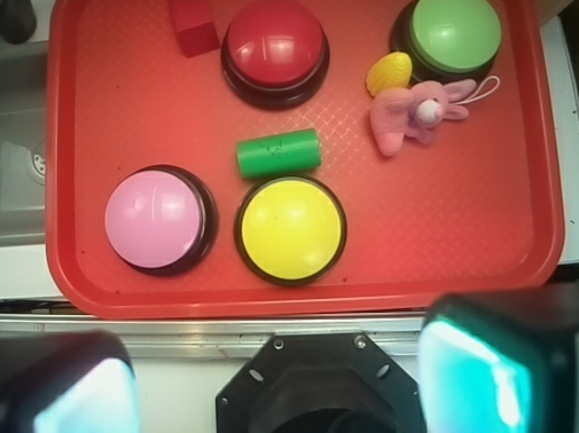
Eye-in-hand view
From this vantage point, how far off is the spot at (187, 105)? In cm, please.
approx. 30.9 centimetres

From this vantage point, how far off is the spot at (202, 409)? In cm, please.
approx. 28.9 centimetres

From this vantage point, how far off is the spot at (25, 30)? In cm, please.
approx. 30.4 centimetres

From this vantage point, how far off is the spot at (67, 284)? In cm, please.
approx. 28.3 centimetres

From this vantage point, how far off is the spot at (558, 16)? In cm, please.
approx. 33.9 centimetres

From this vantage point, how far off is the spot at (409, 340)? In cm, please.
approx. 29.3 centimetres

